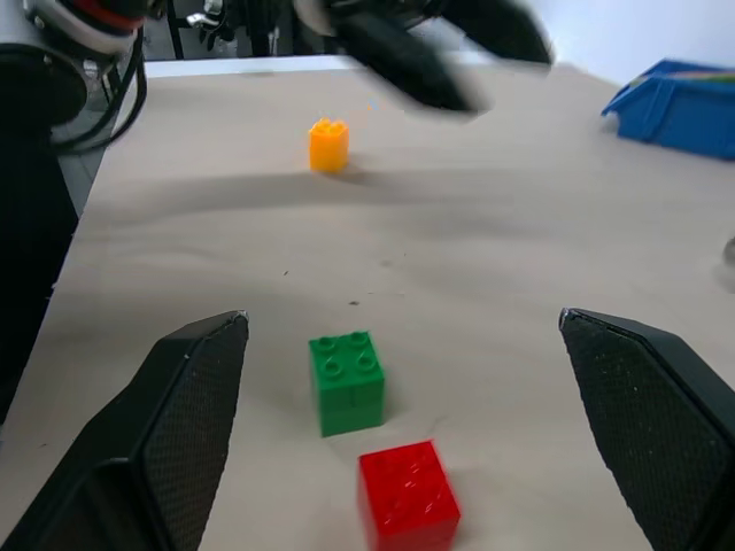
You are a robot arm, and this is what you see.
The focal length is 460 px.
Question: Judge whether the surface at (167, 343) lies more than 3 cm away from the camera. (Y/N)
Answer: Y

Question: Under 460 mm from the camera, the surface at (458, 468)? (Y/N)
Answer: Y

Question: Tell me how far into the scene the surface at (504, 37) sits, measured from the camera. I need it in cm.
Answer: 25.9 cm

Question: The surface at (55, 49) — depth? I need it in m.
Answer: 0.262 m

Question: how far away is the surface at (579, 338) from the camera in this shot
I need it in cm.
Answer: 9.4 cm

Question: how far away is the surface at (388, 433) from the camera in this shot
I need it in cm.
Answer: 21.6 cm

